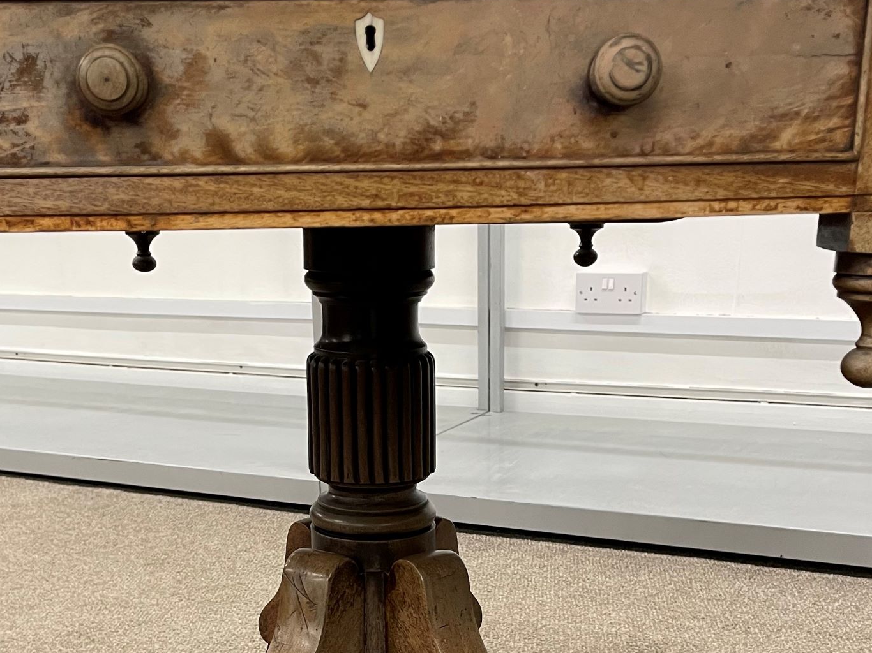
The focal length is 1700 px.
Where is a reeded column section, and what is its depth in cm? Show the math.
Position in the image: (370, 375)
Endpoints: (368, 231), (373, 534)
Size in the image = sqrt((373 - 368)**2 + (534 - 231)**2) = 303 px
Real size ~ 20.3 cm
Depth = focal length * real size / size in the image = 1700 * 20.3 / 303 = 113.9 cm
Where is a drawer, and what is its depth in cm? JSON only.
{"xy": [365, 73], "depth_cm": 88.8}
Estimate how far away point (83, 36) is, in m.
0.884
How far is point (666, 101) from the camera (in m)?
0.889
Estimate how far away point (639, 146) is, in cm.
89.6
